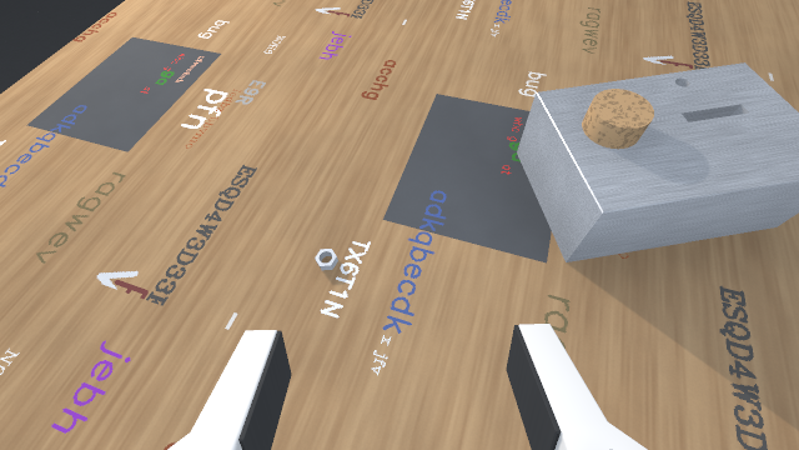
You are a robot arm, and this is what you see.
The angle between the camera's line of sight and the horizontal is 58°.
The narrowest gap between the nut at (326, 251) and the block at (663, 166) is 11.3 cm.
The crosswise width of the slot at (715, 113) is 0.6 cm.
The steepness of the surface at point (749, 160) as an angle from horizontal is 0°.
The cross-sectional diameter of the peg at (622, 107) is 2.6 cm.
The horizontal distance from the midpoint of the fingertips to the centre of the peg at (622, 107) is 14.1 cm.
